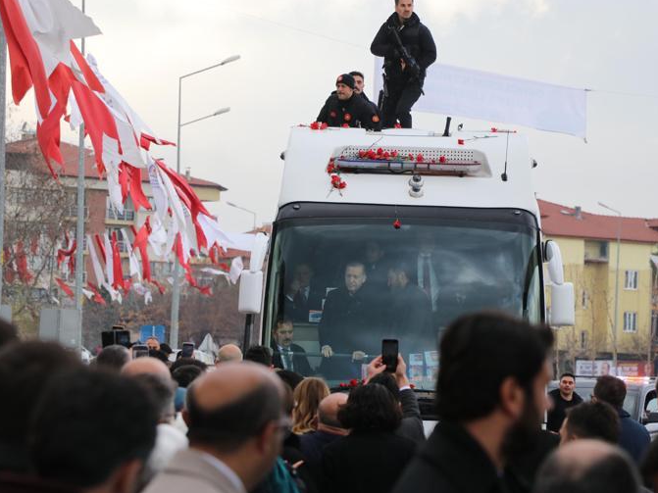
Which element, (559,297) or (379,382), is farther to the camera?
(559,297)

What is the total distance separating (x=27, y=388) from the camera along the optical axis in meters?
3.56

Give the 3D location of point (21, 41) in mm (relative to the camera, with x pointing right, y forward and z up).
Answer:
(-3157, 14350, 2101)

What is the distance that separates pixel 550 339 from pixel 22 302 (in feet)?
186

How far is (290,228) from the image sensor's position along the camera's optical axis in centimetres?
1182

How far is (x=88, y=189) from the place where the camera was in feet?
235

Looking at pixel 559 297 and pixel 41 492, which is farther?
pixel 559 297

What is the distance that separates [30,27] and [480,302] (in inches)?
233

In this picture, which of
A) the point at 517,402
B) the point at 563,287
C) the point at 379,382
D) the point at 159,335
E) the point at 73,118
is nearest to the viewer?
the point at 517,402

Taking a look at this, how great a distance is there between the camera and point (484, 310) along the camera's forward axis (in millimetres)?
3900

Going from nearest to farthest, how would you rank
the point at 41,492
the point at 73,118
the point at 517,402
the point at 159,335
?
the point at 41,492, the point at 517,402, the point at 73,118, the point at 159,335

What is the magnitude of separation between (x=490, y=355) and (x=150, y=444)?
3.03 ft

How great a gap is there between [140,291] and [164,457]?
50.7m

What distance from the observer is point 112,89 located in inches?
668

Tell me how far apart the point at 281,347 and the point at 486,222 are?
2033 mm

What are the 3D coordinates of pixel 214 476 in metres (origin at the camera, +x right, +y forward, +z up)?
(-0.31, 3.78, -0.62)

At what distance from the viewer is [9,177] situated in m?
54.1

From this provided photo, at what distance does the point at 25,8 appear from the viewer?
1440 centimetres

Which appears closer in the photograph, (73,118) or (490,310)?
(490,310)

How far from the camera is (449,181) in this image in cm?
1227

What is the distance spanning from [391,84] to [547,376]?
11546mm

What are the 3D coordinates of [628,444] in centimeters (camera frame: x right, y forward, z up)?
(193, 900, -128)

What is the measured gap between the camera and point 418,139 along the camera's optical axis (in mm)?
12767
